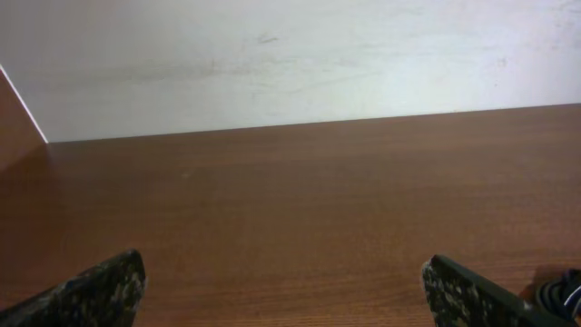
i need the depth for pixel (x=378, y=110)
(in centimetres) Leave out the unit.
61.6
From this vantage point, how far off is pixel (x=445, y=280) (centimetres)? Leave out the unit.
8.7
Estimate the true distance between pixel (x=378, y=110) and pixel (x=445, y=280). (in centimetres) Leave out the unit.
56.6
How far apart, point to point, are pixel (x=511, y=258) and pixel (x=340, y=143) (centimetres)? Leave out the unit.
30.7
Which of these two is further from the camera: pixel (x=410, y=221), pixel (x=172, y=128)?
pixel (x=172, y=128)
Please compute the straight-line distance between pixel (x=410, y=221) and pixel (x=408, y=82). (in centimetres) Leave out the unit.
34.3
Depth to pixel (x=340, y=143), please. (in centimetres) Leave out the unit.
53.7
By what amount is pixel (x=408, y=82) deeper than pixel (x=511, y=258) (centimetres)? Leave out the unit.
29.3
